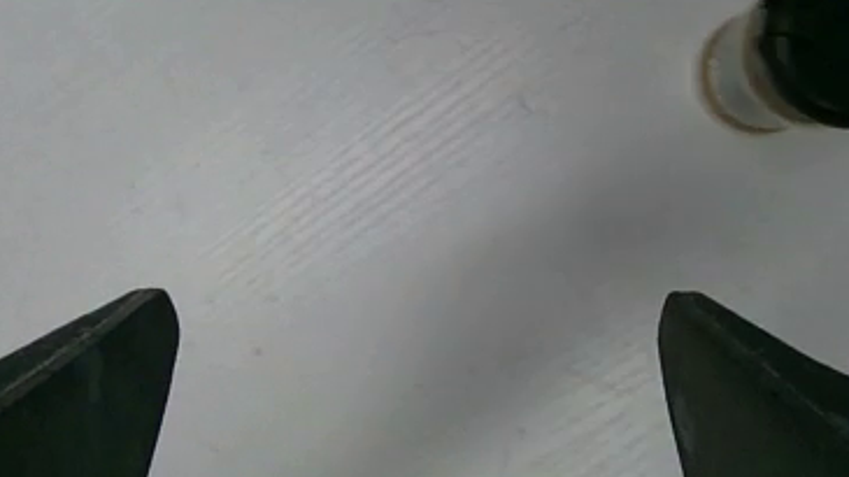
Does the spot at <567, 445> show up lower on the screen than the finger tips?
Yes

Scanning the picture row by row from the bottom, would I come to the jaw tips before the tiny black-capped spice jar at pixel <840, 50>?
Yes

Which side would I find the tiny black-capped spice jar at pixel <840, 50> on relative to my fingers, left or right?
Right

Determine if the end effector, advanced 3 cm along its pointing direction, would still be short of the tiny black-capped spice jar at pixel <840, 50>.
Yes

